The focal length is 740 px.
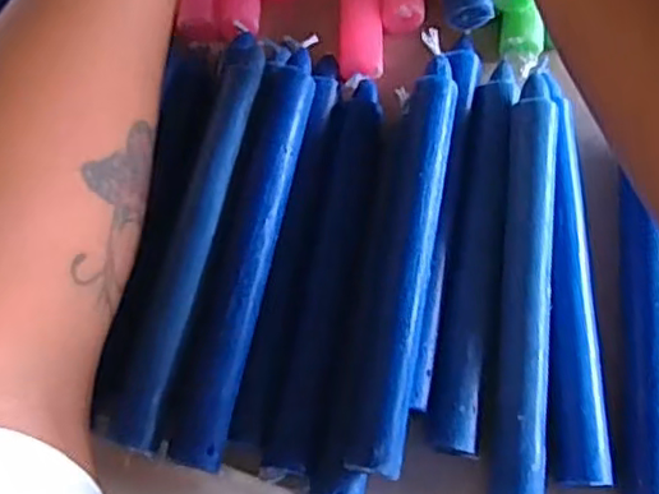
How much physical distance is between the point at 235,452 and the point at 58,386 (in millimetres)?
120

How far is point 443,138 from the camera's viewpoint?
359 millimetres

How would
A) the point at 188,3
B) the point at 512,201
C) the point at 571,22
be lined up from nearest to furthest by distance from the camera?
the point at 571,22 → the point at 512,201 → the point at 188,3

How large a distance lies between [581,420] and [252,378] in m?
0.146

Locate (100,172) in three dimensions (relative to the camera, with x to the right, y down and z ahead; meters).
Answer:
(-0.077, -0.025, 0.245)

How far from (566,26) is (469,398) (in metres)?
0.161

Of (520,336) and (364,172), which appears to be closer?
(520,336)

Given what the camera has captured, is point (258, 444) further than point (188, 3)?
No

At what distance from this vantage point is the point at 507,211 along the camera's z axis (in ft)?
1.183

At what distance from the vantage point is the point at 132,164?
10.34 inches

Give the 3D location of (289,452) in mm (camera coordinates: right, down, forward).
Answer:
(-18, 90, 325)

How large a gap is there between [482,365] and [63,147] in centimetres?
20.4

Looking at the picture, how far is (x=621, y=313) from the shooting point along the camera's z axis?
354 millimetres

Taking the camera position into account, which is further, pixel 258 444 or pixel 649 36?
pixel 258 444

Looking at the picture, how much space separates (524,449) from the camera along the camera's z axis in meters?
0.322

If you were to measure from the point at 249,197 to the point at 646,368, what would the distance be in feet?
0.645

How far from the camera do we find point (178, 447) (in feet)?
1.004

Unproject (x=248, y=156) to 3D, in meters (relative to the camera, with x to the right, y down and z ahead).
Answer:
(-0.039, -0.043, 0.352)

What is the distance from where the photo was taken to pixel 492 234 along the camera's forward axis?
0.358 meters

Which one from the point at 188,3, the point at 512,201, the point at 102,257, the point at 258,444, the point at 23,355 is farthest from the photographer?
the point at 188,3

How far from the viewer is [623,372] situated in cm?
34.6

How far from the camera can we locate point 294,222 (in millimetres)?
361

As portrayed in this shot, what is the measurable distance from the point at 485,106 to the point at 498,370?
139 mm
